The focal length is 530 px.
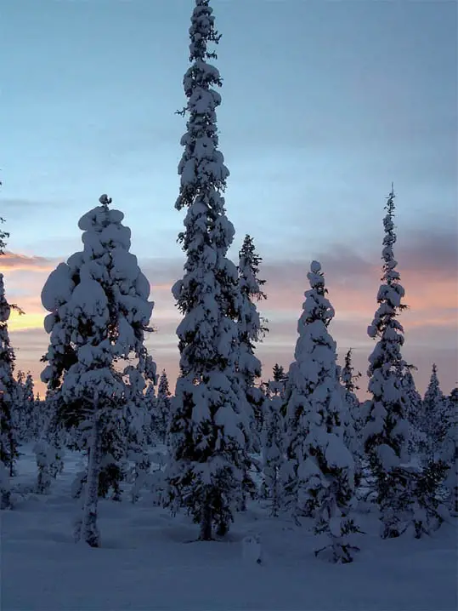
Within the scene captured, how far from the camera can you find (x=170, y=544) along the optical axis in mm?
22078

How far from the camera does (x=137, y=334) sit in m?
20.4

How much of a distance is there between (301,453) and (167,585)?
359 inches

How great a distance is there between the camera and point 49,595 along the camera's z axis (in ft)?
43.1

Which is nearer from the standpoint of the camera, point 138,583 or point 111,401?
point 138,583

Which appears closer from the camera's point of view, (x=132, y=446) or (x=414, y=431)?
(x=132, y=446)

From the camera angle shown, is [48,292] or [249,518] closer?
[48,292]

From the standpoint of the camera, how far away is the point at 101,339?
1955 centimetres

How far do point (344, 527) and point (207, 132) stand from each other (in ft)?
55.0

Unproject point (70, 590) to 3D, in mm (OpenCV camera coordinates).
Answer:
(-4089, 7314, 13695)

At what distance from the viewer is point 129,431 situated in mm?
19438

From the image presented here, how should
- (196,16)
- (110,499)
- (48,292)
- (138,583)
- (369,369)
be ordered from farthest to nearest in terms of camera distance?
(110,499) > (369,369) > (196,16) > (48,292) > (138,583)

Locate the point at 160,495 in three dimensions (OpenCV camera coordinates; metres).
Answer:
(-2.77, 7.63, 21.39)

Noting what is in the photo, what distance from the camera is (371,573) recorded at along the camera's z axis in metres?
19.0

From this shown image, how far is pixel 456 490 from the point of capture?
31.9 metres

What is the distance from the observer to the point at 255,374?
2795cm

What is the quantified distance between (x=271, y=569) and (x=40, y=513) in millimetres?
18000

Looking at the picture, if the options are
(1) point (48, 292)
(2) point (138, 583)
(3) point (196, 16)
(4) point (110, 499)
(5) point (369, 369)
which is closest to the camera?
(2) point (138, 583)

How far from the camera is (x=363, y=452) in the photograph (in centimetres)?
2989

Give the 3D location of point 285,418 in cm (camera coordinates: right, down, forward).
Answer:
(270, 534, 2525)

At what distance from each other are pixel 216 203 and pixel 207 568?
1375 centimetres

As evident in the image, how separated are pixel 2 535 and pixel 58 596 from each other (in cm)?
1083

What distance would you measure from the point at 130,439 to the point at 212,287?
6.73 metres
